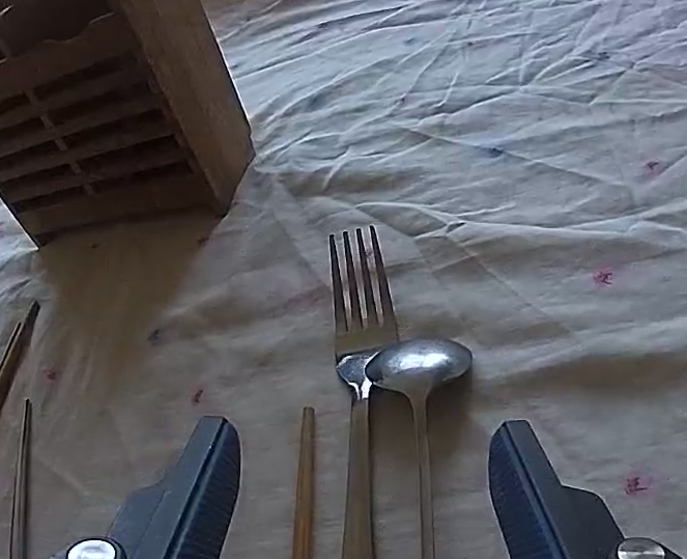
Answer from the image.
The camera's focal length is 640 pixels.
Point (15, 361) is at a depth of 11.2 inches.
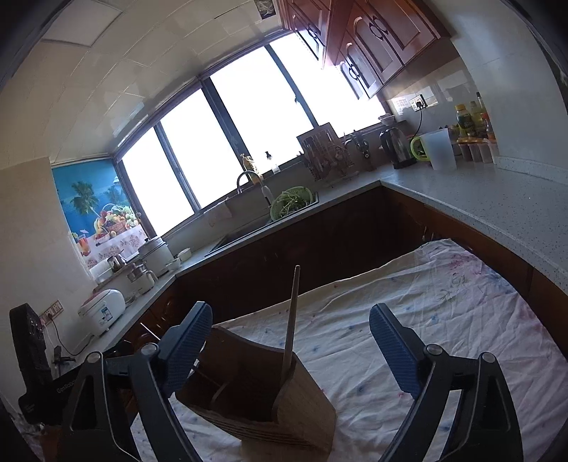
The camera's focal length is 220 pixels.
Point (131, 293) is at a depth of 53.4 inches.
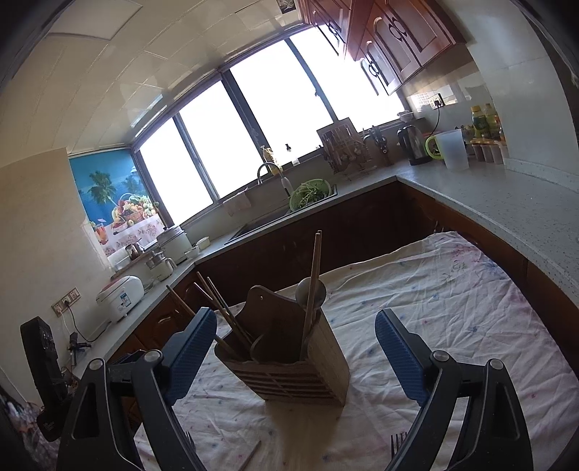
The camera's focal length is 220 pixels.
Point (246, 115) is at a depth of 66.7 inches.
